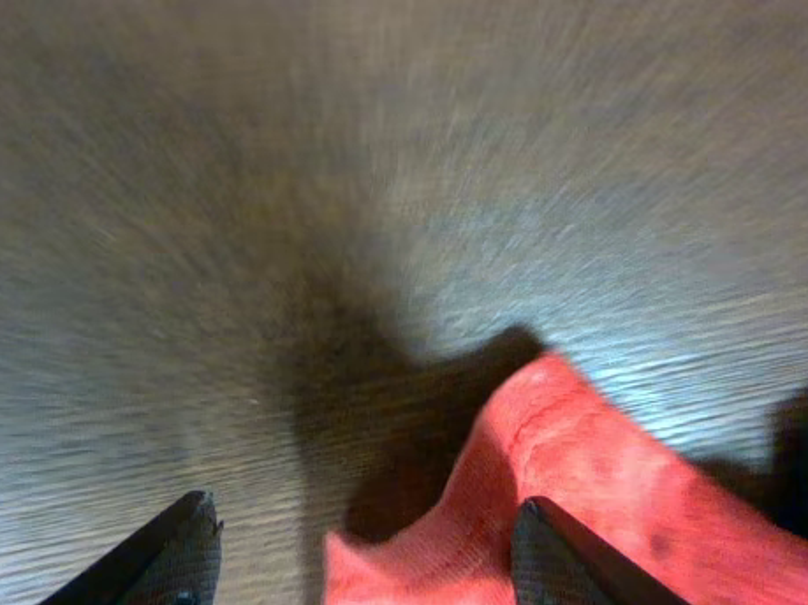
What is the projected distance from the fingertips to the red cloth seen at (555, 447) along the approach direction?
a. 23 mm b. 12 mm c. 42 mm
a
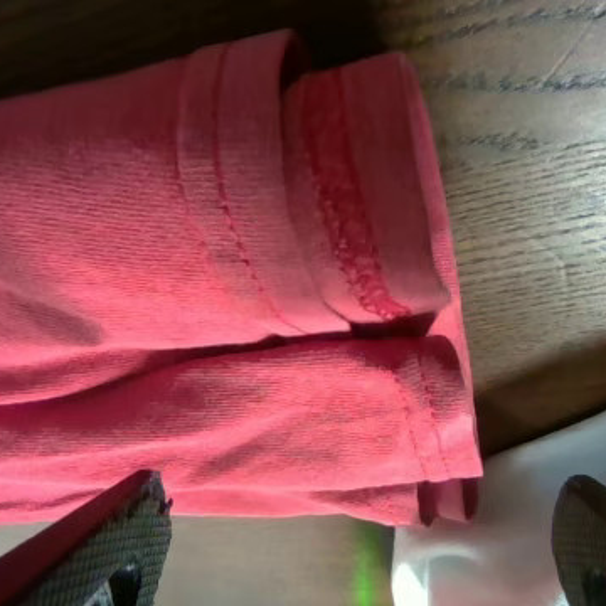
What is the projected distance from the fingertips to the red cloth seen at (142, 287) along the approach direction?
11 mm
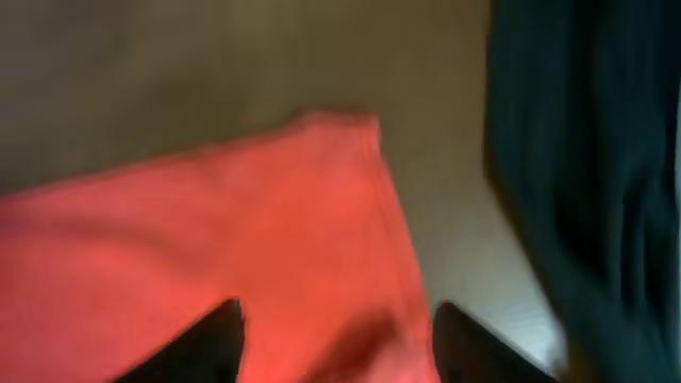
What is the projected distance from the fingertips to the red cloth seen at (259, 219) along the approach direction?
a. 153 mm b. 303 mm
a
